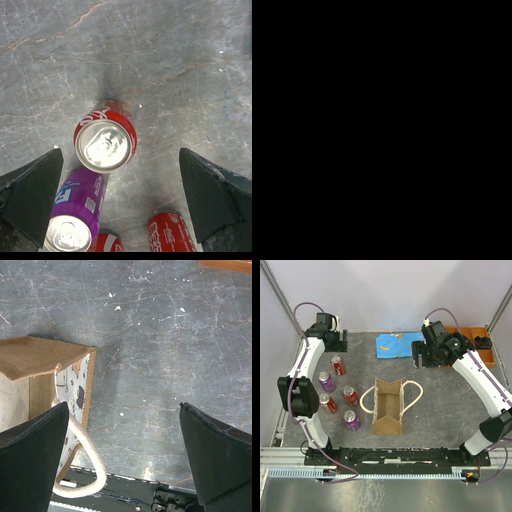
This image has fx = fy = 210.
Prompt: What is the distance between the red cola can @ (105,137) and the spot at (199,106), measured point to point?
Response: Just about 17.0 centimetres.

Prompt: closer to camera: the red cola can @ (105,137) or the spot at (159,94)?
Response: Pretty sure it's the red cola can @ (105,137).

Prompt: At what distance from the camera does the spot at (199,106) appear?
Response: Its depth is about 29.9 centimetres.

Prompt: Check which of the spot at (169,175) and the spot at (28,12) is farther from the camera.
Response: That's the spot at (169,175).

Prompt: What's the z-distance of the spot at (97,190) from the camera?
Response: Maybe 27.5 centimetres.

